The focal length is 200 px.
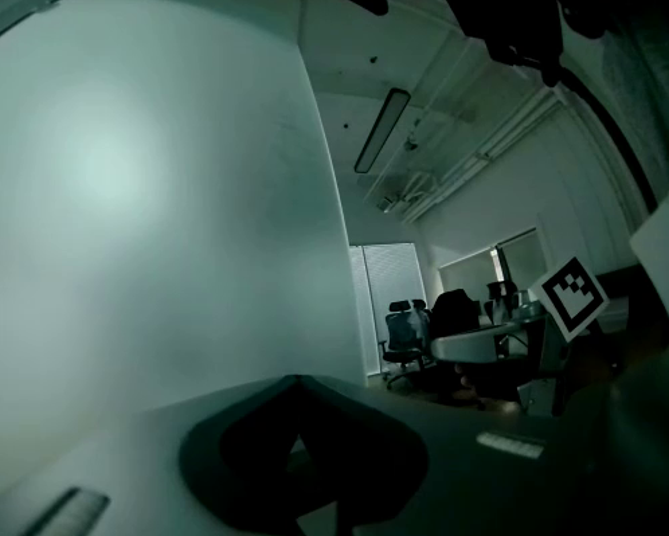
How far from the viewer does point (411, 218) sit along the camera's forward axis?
4.017 metres

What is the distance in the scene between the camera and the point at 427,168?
3481mm

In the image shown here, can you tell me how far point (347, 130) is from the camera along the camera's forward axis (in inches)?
105.79

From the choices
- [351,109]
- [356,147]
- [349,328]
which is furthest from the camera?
[356,147]

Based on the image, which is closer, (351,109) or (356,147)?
(351,109)

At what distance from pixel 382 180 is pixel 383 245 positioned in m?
1.258

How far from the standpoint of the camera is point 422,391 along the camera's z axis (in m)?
2.211

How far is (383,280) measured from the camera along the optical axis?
3593mm

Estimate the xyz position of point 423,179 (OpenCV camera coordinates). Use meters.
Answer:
(1.579, -1.532, 3.348)

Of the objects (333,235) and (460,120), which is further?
(460,120)

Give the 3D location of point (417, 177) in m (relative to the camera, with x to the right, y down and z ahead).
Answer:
(1.481, -1.575, 3.401)

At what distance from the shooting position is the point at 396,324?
3.032 m

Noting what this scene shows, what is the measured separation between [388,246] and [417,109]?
2.271m

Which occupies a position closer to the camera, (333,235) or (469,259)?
(333,235)

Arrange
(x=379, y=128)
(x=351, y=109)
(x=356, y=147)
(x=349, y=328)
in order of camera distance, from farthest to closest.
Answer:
(x=356, y=147), (x=351, y=109), (x=379, y=128), (x=349, y=328)

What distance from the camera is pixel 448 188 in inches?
122.43

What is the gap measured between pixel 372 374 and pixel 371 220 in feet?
9.016

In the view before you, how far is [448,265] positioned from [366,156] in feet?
8.318

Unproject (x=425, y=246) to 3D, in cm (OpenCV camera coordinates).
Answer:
(183.5, -43.8, 403.4)

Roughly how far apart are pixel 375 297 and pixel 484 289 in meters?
1.833

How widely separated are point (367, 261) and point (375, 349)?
1523 millimetres

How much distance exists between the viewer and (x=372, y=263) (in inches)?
142.79

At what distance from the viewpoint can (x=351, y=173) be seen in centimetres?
373.4
